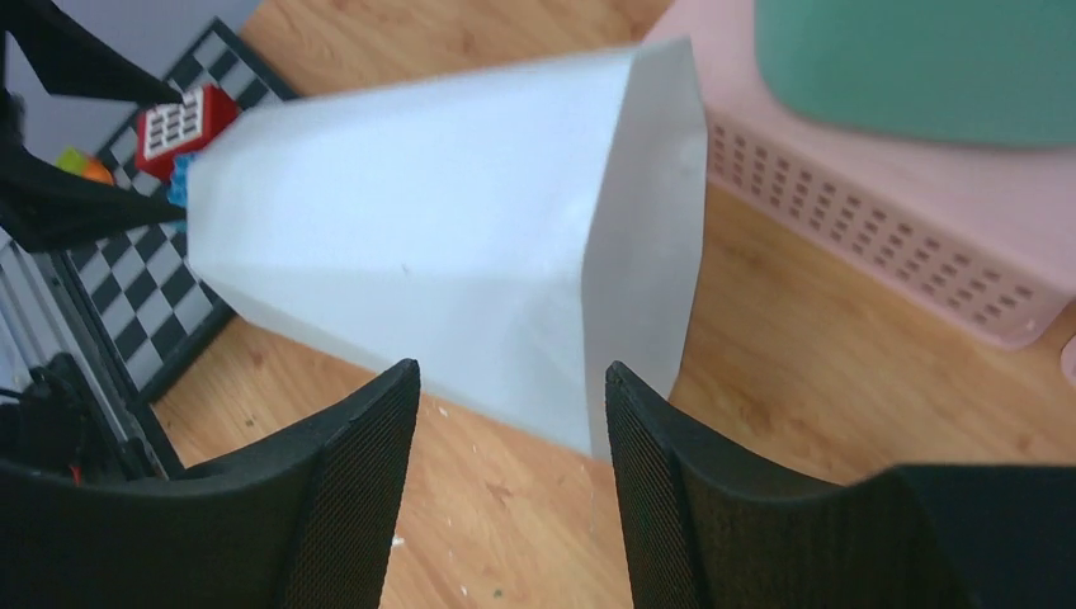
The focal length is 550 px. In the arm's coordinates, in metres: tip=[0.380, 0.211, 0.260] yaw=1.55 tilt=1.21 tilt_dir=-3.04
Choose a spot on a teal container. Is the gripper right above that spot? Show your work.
Teal container: at (947, 70)
Where the gripper would land: (633, 438)
Gap right in the image ≈ 0.157 m
Gap up in the image ≈ 0.133 m
Image right, in the arm's axes = (cos(yaw), sin(yaw)) = (cos(1.55), sin(1.55)) = (0.021, 1.000)
Image up, in the arm's axes = (-sin(yaw), cos(yaw)) = (-1.000, 0.021)
Move = gap right * image right + gap up * image up = 0.157 * (0.021, 1.000) + 0.133 * (-1.000, 0.021) = (-0.130, 0.160) m
Goal = tip + move = (0.380, 0.211) + (-0.130, 0.160) = (0.250, 0.371) m
Distance to move = sqrt((-0.130)^2 + 0.160^2) = 0.206 m
Lined up (within 0.02 m)? 0.206 >= 0.02, so no
